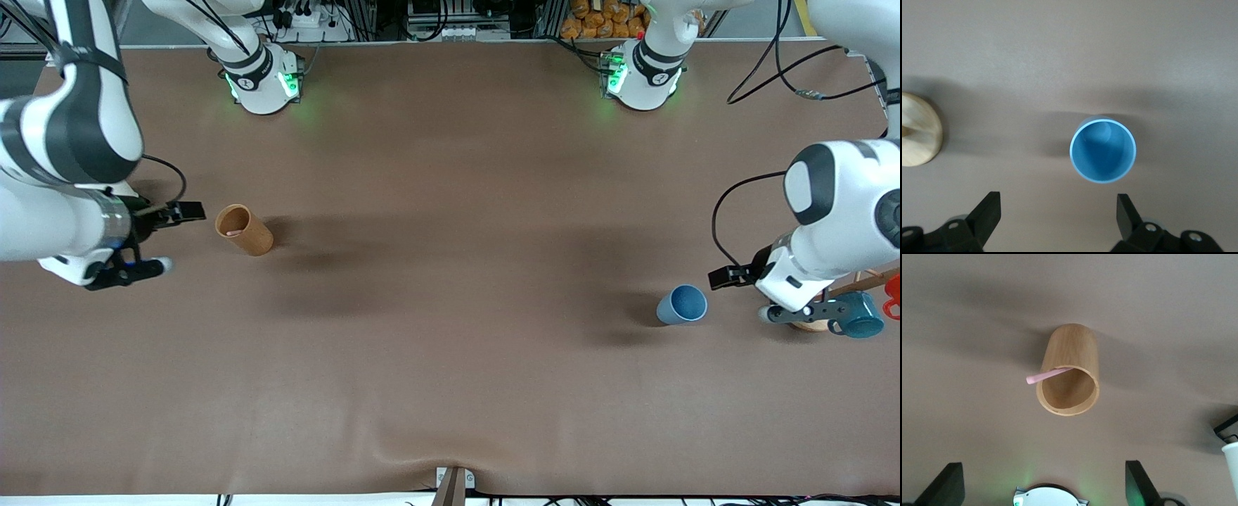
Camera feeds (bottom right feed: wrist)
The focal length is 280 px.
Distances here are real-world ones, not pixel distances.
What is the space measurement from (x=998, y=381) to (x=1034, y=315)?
152 millimetres

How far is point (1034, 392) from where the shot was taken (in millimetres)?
513

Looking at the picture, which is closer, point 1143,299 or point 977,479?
point 1143,299

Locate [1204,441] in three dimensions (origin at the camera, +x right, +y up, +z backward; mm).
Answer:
(264, -120, -551)

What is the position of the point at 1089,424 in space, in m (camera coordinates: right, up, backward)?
(0.038, -0.088, -0.551)

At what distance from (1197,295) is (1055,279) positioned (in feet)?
0.668

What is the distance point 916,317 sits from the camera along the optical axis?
1.445 feet

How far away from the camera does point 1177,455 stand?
58.2cm

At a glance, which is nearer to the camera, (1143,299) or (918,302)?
(1143,299)

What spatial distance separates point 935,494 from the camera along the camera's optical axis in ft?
0.387

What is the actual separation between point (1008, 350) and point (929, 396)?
0.682ft

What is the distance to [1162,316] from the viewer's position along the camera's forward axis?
41.0 cm

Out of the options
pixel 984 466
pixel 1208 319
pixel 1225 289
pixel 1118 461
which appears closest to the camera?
pixel 1225 289

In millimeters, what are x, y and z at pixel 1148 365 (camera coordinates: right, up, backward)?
(130, 25, -461)

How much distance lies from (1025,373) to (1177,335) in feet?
0.861

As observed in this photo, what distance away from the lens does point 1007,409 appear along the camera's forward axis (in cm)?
54.3

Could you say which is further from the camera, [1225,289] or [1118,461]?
[1118,461]

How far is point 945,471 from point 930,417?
49.6 cm

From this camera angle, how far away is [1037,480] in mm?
668

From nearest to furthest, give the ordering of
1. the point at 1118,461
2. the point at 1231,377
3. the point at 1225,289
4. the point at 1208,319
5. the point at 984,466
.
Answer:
1. the point at 1225,289
2. the point at 1208,319
3. the point at 1231,377
4. the point at 1118,461
5. the point at 984,466

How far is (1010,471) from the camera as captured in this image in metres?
0.658

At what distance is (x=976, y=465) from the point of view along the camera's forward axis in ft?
2.151

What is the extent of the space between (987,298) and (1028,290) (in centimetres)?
6.7
